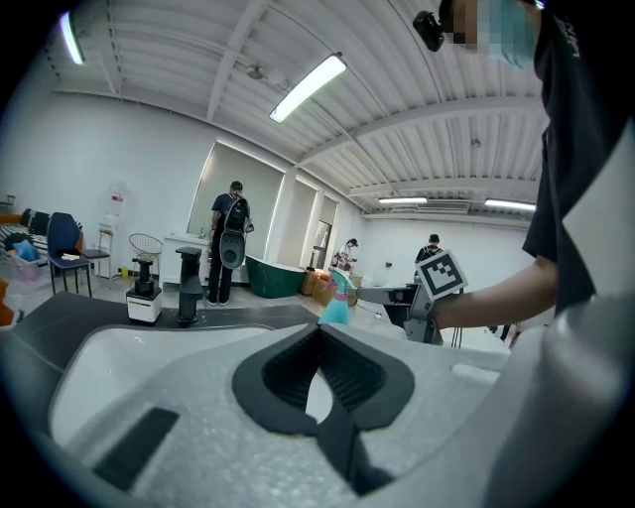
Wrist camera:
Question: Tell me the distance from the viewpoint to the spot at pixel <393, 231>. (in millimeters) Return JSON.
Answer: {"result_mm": 4318}

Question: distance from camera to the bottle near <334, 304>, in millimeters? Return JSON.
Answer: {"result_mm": 358}

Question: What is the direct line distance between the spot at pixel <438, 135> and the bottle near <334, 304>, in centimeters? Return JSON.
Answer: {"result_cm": 273.0}

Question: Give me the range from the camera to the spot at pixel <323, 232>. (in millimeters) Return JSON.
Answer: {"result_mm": 4438}

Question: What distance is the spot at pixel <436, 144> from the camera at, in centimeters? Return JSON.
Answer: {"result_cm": 167.4}

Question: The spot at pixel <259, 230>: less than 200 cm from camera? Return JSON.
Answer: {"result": false}

